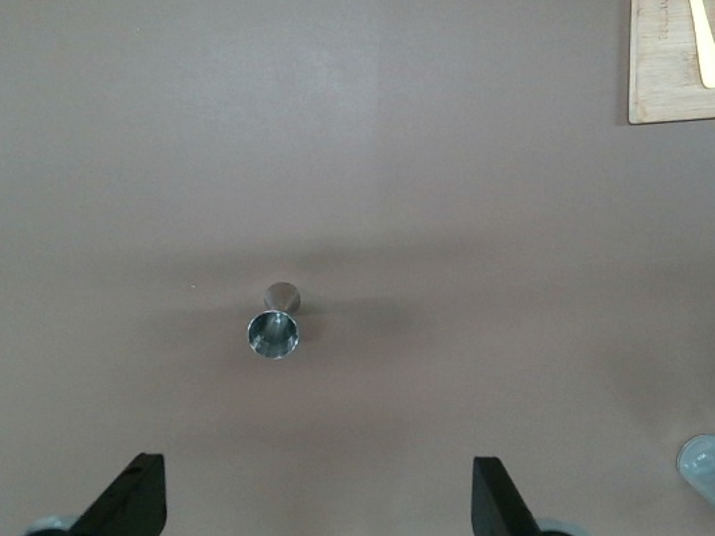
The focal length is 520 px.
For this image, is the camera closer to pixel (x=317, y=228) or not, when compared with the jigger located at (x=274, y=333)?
Nope.
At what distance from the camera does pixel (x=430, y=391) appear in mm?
640
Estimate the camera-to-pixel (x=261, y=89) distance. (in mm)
545
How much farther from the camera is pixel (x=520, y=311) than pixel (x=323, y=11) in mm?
93
